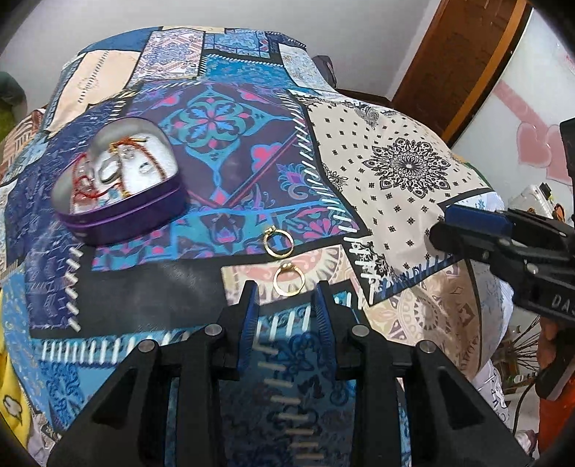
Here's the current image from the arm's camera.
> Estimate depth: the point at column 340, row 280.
14.3 cm
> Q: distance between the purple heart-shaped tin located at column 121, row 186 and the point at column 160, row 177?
2.9 cm
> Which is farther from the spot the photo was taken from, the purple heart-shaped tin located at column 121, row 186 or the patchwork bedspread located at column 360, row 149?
The patchwork bedspread
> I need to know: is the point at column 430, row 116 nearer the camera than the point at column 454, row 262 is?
No
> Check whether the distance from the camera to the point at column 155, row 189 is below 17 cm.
Yes
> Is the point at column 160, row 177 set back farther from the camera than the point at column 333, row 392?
Yes
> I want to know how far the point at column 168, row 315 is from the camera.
9.9 cm
